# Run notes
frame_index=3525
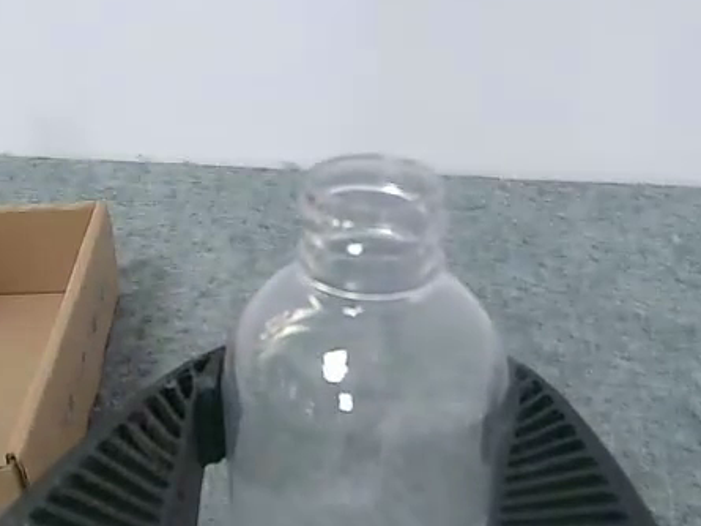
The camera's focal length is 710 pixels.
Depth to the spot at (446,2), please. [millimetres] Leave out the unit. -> 409
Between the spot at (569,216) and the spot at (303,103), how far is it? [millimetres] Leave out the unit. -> 179
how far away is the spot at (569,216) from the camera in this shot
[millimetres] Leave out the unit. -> 436
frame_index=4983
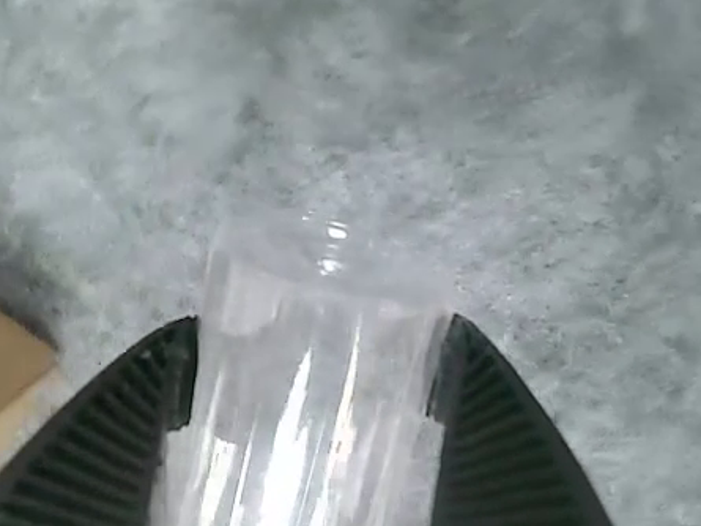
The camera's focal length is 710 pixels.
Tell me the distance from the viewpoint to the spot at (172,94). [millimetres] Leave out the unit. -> 169
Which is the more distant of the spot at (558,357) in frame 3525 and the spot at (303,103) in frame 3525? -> spot at (303,103) in frame 3525
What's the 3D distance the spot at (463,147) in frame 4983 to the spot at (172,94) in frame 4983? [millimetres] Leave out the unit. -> 71
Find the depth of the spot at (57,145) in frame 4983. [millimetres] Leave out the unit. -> 179
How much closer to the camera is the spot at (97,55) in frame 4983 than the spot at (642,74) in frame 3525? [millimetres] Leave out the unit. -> 260
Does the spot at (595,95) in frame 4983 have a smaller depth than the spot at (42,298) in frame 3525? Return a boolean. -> true
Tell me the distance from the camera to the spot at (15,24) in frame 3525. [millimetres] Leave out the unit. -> 425
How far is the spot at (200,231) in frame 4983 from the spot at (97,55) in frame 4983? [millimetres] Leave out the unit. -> 50
